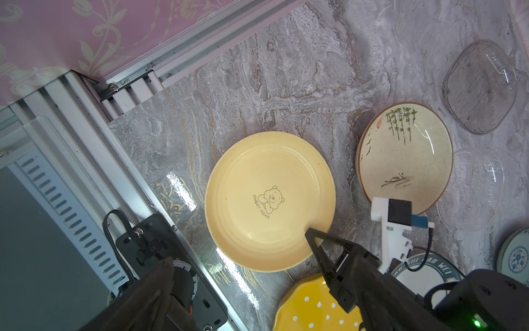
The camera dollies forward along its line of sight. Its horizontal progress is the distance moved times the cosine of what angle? About 80°
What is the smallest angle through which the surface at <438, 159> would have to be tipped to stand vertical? About 42°
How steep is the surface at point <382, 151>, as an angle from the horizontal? About 1°
